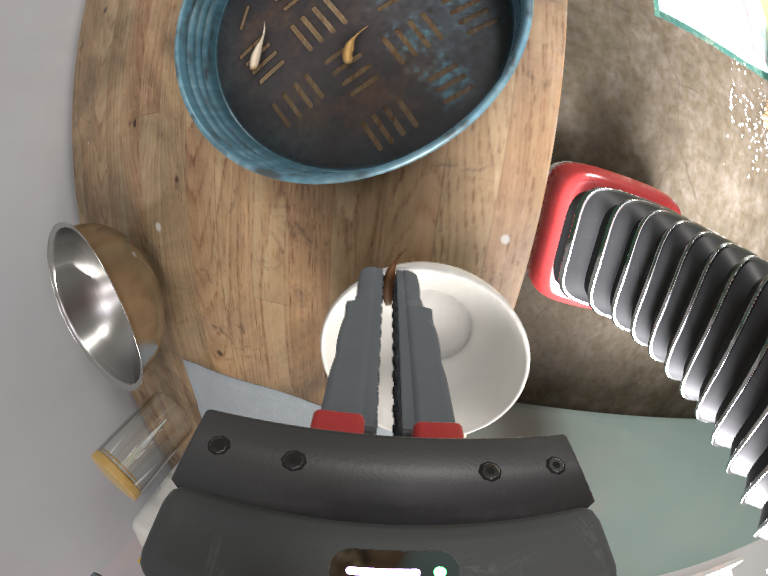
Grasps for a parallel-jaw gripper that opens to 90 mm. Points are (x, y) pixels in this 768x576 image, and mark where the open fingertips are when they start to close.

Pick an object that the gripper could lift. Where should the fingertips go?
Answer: [[330, 45], [375, 53]]

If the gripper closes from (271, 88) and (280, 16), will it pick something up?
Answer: No

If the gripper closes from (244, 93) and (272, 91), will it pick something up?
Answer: No

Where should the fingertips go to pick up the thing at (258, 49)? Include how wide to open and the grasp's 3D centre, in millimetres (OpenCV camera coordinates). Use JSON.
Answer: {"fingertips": [[246, 53], [274, 52]], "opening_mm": 29, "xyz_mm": [-104, -197, 208]}

